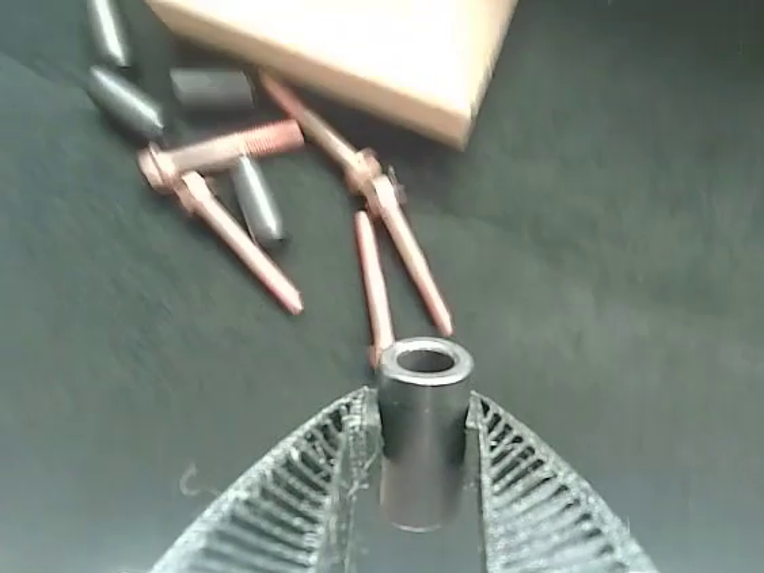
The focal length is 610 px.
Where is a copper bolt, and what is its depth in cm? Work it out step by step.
Location: (212, 155)
Opposite edges: (141, 170), (303, 142)
Span in the image = √((303 - 141)² + (170 - 142)²) = 164 px
Physical span ≈ 7.6 cm
Distance = focal length · physical span / span in the image = 610 · 7.6 / 164 = 28.3 cm
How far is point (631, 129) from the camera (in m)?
0.321
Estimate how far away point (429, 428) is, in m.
0.127
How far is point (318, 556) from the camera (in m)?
0.089
